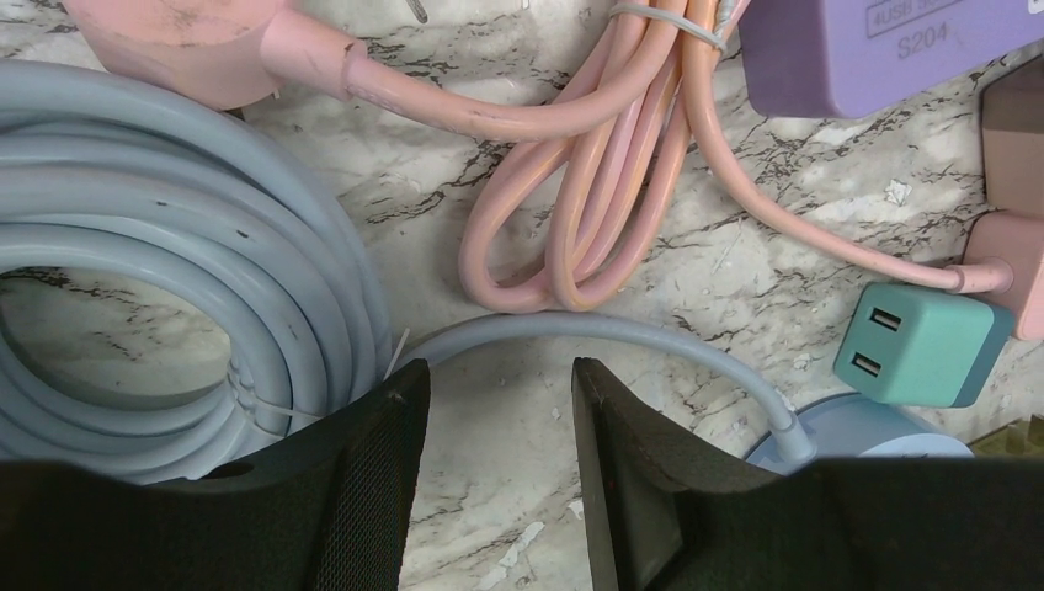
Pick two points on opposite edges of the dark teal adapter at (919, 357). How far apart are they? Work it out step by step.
Actual size ≈ 4.1 cm
Edge pixels: (907, 404), (939, 290)
Size in pixels = √((939 − 907)² + (404 − 290)²) = 118 px
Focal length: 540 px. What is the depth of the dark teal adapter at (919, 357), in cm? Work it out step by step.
Distance = focal length × actual size ÷ size in pixels = 540 × 4.1 ÷ 118 = 18.8 cm
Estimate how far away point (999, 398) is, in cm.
24.5
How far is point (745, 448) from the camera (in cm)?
21.1
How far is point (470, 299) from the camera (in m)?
0.156
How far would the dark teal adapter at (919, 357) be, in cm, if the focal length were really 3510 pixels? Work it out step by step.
Distance = focal length × actual size ÷ size in pixels = 3510 × 4.1 ÷ 118 = 122.0 cm
